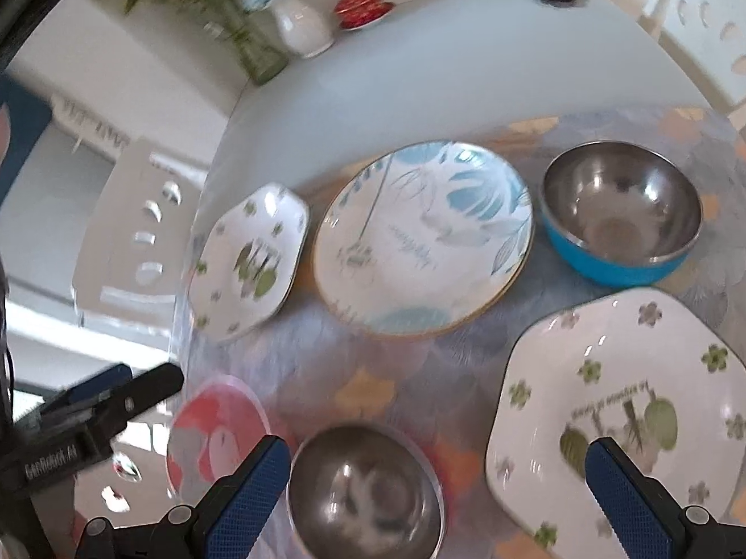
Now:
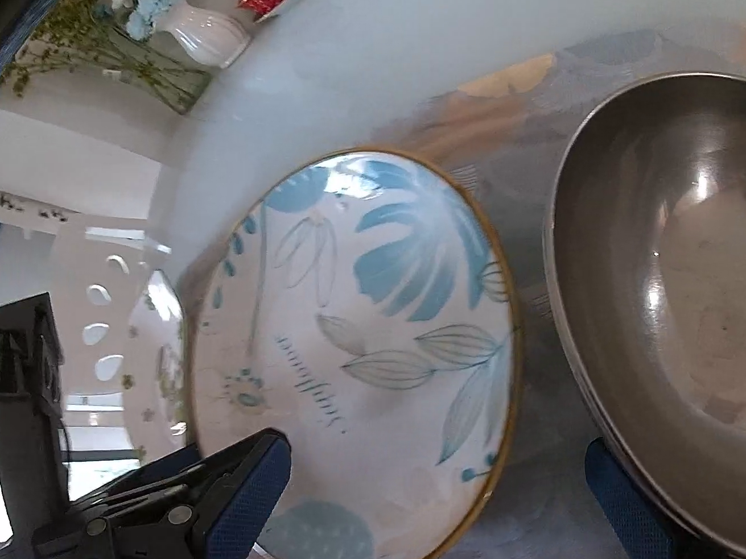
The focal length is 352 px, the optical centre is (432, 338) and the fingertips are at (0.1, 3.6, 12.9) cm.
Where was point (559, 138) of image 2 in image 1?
[549, 157]
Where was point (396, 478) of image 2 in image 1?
[465, 285]
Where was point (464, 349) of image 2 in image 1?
[505, 228]
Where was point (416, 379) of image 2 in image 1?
[479, 242]
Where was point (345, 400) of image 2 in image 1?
[436, 253]
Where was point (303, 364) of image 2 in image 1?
[408, 238]
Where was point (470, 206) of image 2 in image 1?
[518, 172]
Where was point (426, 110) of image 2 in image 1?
[490, 132]
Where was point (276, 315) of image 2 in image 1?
[389, 215]
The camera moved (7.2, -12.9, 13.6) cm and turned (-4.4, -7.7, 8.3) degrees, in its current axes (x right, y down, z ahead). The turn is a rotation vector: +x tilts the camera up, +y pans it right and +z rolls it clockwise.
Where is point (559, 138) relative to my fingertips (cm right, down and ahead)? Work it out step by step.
In image 1: (549, 157)
Lens distortion: too large to triangulate
Depth by eye ≈ 12.9 cm
Right of the camera ≈ 5.6 cm
Down from the camera ≈ -8.8 cm
Offset = (right, down, depth) - fingertips = (5.6, -8.8, 12.9) - (0.1, 3.6, 12.9) = (5.5, -12.4, 0.0) cm
Between the fingers? no
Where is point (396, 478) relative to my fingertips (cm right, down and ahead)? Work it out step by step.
In image 1: (465, 285)
Lens distortion: small
Without the rotation = (465, 285) rotated by (4.4, 7.7, -8.3) degrees = (504, 248)
Shift in y = 248 - 478 = -230 px
Pixels from centre = 248 - 338 = -90 px
Depth = (focal length × move down - pixels from centre × move ahead) / shift = (352 × (-12.9) - (-90) × 13.6) / (-230) = (-4540.8 - (-1224)) / (-230) = -3316.8 / (-230) = 14.4 cm
Right of the camera ≈ -1.6 cm
Down from the camera ≈ 6.1 cm
Offset = (right, down, depth) - fingertips = (-1.6, 6.1, 14.4) - (0.1, 3.6, 12.9) = (-1.7, 2.5, 1.5) cm
Between the fingers? no
